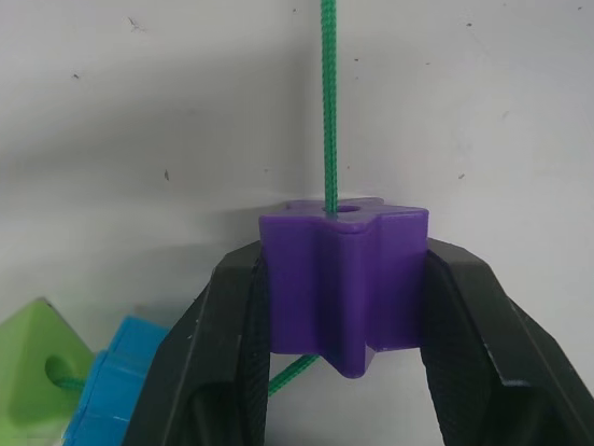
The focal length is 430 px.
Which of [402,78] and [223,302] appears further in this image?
[402,78]

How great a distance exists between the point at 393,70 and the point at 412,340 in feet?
0.19

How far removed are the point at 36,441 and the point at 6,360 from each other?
0.02 metres

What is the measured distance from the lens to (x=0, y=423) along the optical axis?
9.0 cm

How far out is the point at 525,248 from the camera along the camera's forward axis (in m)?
0.11

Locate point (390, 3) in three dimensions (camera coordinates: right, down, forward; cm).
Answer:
(2.0, -4.8, 9.0)

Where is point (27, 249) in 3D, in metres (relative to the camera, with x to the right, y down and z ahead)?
(-0.068, 0.007, 0.108)

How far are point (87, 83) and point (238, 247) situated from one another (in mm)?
51

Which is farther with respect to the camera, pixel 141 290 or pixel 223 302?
pixel 141 290

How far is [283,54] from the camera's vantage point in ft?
0.30

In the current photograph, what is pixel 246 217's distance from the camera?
4.12 inches

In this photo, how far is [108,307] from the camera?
0.11m

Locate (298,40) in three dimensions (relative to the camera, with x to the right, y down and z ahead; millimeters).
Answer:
(0, -40, 92)

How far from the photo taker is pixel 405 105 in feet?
0.32

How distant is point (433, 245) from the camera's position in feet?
0.28

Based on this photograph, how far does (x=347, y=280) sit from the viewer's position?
0.08 m

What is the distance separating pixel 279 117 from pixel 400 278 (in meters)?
0.04

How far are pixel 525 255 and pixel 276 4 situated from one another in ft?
0.28

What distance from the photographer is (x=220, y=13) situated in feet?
0.30

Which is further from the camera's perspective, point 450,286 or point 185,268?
point 185,268
